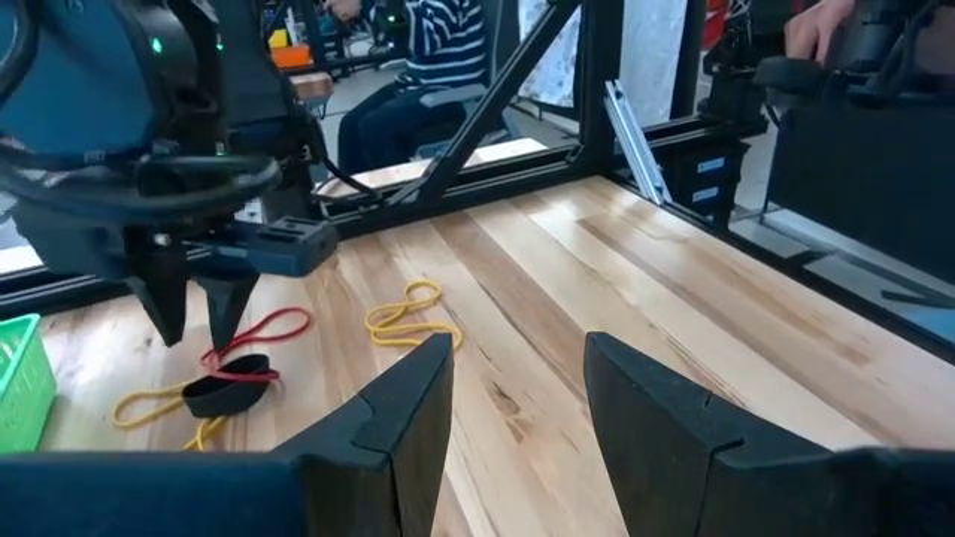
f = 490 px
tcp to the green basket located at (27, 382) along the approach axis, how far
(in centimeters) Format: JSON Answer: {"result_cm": 16.3}
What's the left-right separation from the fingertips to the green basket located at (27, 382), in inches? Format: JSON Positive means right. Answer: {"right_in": -11.7}
